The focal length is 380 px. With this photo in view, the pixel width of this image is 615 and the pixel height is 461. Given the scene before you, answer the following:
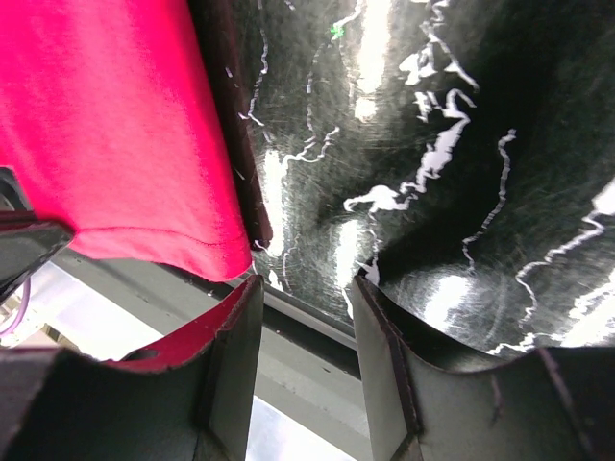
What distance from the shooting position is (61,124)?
0.481 ft

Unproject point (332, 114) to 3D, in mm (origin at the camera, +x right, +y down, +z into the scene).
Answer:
(6, -34, 108)

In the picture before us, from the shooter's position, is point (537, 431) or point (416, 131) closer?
point (537, 431)

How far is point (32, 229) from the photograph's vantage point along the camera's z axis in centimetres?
16.5

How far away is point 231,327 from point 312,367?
142 mm

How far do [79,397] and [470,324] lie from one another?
12.4 cm

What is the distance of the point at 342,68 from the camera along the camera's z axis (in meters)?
0.098

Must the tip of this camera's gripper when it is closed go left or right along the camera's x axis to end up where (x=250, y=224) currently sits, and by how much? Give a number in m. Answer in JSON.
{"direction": "left", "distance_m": 0.025}

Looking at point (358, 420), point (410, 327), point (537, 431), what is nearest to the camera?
point (537, 431)

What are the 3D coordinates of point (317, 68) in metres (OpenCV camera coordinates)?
(0.002, -0.045, 0.101)

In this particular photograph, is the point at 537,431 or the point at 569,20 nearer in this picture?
the point at 537,431

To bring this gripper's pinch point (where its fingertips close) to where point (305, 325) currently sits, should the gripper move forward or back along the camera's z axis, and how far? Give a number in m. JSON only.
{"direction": "forward", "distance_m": 0.060}

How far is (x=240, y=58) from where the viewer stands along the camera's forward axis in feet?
0.368

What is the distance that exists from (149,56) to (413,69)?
3.11 inches

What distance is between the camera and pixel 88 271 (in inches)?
13.52

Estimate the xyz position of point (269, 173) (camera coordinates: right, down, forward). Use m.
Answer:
(-0.015, -0.022, 0.138)

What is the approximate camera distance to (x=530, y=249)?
3.99 inches

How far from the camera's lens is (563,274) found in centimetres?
10.1

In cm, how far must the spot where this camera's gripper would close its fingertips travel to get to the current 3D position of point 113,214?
9.5

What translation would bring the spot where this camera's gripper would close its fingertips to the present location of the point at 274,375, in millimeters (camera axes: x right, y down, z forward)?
(-24, 77, 109)

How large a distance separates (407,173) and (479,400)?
7.2 centimetres

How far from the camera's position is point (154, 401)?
50 millimetres

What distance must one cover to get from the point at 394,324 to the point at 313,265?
68 millimetres

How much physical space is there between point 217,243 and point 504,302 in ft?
0.359

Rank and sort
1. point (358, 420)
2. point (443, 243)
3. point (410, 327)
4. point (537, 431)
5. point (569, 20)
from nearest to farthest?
point (537, 431), point (569, 20), point (410, 327), point (443, 243), point (358, 420)

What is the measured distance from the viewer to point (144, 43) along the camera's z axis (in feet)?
0.364

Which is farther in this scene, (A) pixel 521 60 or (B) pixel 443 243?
(B) pixel 443 243
